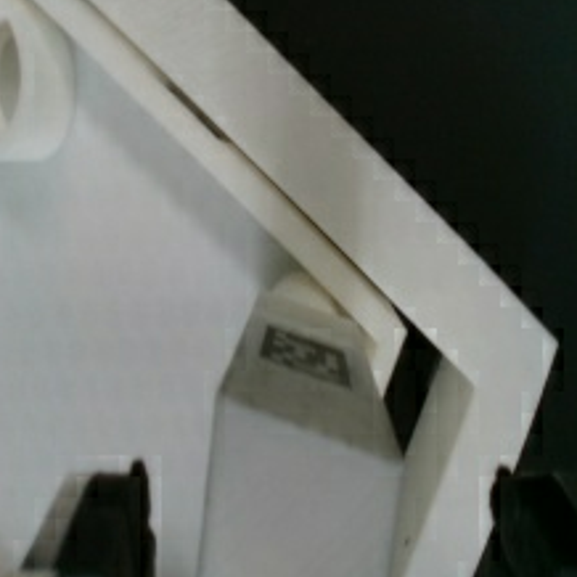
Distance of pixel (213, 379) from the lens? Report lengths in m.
0.161 meters
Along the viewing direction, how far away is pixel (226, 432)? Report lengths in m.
0.066 meters
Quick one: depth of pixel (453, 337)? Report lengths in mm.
134 millimeters
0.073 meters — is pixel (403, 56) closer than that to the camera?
no
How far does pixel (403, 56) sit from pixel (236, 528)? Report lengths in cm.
11.9 centimeters
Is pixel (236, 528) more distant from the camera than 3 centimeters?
yes
